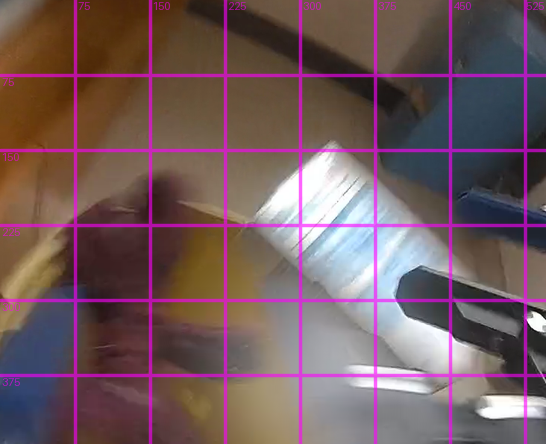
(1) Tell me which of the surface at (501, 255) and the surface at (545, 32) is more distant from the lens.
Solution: surface at (501, 255)
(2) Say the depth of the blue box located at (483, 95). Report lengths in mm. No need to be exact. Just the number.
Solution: 849
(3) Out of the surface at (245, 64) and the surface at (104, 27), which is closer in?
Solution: surface at (104, 27)
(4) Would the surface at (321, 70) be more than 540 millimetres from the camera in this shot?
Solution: yes
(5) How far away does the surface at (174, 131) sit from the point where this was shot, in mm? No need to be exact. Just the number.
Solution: 788
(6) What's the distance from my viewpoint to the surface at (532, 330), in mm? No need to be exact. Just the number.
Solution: 113
